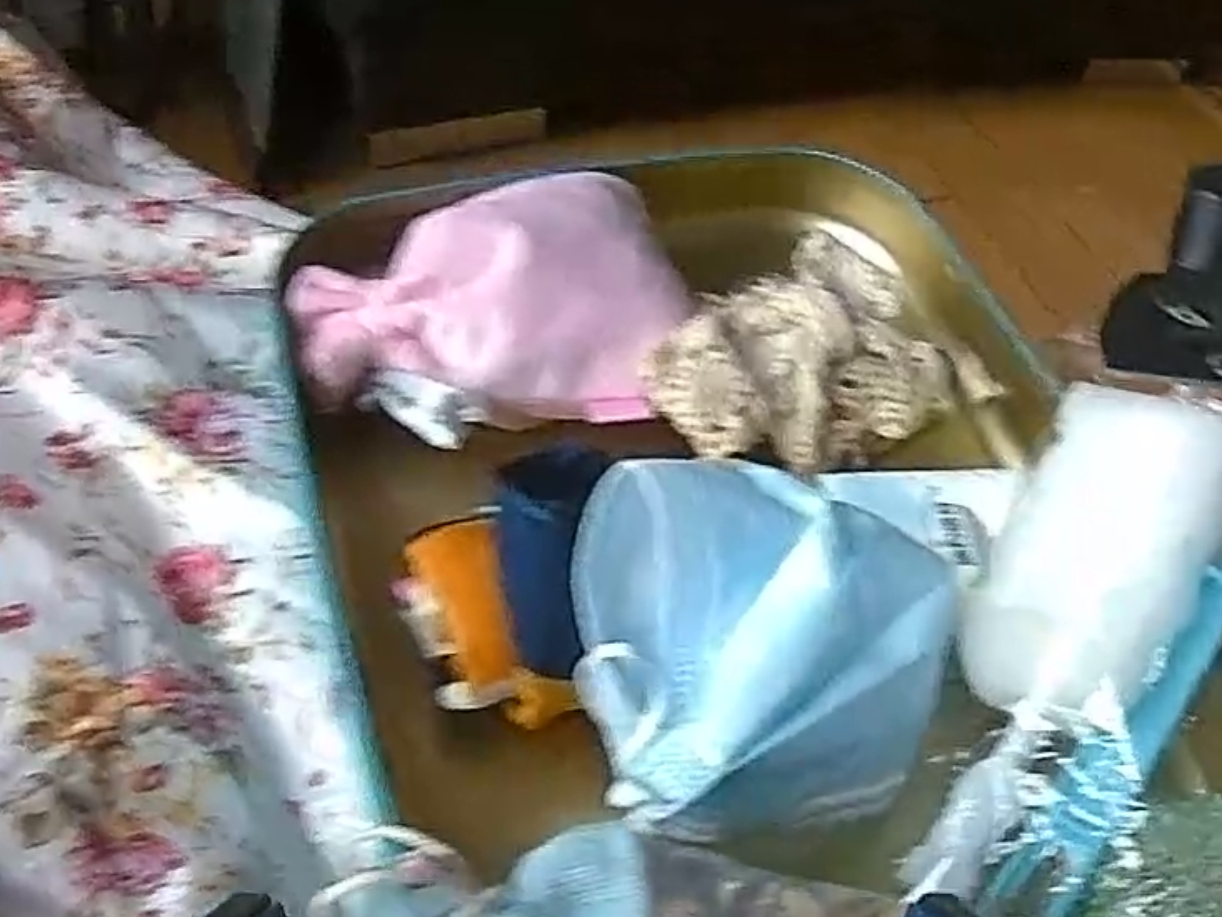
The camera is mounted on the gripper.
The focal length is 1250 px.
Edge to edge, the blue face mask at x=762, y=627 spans 0.075 m.
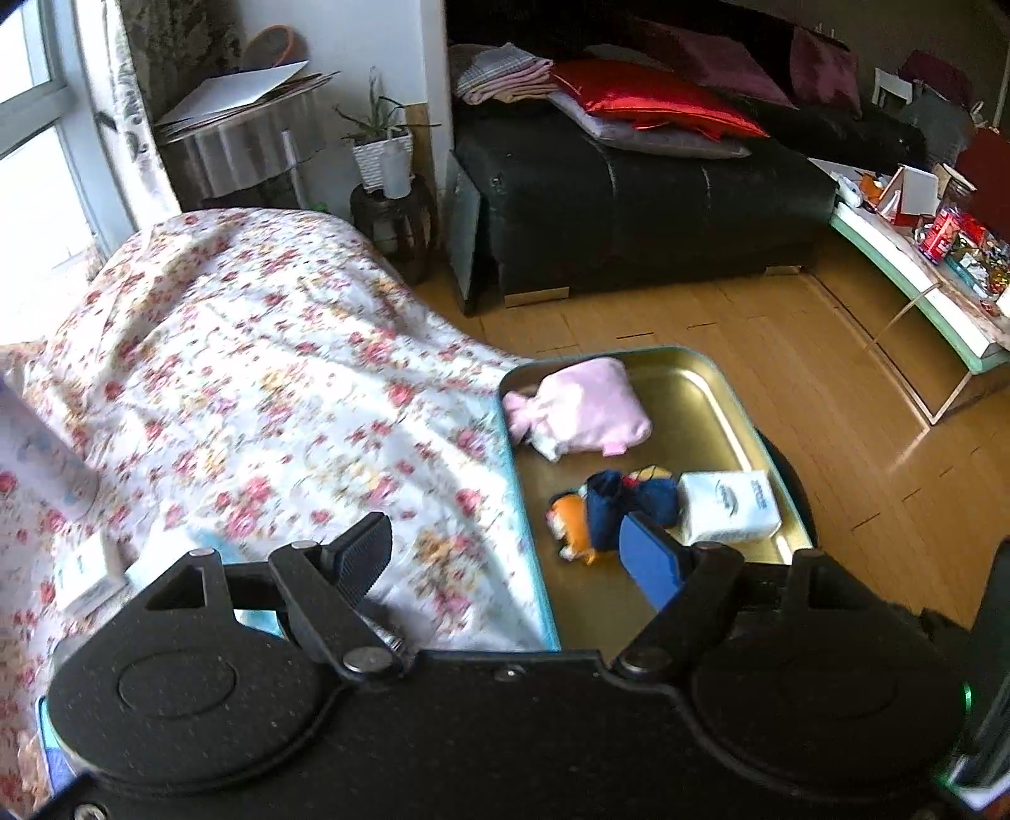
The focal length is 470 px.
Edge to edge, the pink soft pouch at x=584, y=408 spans 0.086 m.
